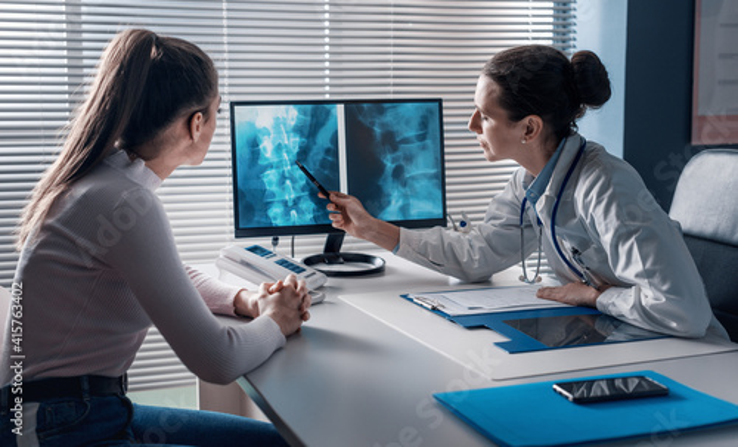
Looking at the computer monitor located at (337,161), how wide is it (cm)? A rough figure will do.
46 centimeters.
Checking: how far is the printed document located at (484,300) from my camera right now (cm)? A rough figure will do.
218 centimeters.
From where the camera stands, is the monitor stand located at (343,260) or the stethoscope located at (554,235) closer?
The stethoscope.
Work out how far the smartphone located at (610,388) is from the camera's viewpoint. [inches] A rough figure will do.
66 inches.
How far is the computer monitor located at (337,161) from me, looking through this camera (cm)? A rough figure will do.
247 centimeters.
